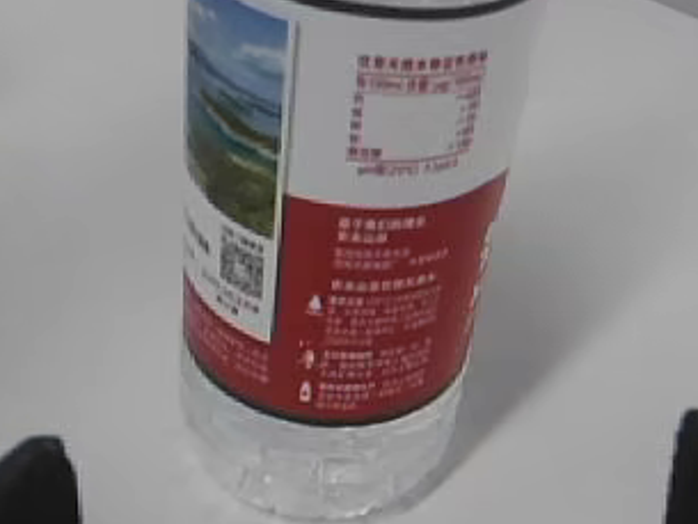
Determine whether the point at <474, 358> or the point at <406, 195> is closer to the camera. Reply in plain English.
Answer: Pretty sure it's the point at <406, 195>.
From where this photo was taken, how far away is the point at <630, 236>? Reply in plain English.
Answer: Looks like 34.7 centimeters.
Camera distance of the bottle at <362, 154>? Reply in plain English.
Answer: Looks like 18.5 centimeters.
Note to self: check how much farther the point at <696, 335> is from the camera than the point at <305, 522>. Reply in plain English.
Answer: 6.4 centimeters, approximately.
